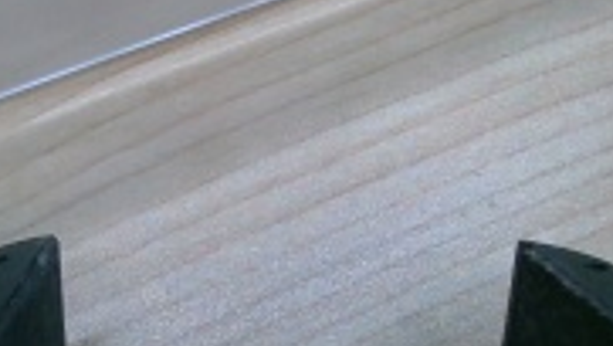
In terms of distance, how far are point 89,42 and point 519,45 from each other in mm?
81

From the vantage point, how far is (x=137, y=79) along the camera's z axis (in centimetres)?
13.5

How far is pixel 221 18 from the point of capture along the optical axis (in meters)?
0.146

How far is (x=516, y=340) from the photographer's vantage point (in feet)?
0.293

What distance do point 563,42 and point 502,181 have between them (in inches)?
1.46

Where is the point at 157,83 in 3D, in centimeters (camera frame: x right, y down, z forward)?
(-2.8, -1.6, 13.5)

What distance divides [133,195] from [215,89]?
0.027m

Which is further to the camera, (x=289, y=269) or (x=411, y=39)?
(x=411, y=39)

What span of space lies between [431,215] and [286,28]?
48mm

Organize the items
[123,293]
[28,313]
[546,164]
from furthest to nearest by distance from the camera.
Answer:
1. [546,164]
2. [123,293]
3. [28,313]

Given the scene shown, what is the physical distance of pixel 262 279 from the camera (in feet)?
0.373

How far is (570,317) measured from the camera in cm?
8.0

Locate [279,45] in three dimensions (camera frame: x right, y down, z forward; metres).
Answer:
(-0.006, -0.024, 0.143)

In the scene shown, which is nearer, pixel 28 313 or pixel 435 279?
pixel 28 313

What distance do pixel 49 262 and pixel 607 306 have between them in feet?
0.197

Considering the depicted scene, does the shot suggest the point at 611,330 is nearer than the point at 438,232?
Yes

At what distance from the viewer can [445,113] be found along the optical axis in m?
0.137

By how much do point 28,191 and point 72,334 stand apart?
0.090 feet

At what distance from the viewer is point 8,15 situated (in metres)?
0.117

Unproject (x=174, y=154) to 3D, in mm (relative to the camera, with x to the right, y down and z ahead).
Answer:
(-23, -3, 126)

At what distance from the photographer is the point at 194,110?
0.132m

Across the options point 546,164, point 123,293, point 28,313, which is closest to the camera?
point 28,313

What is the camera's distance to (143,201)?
0.393ft
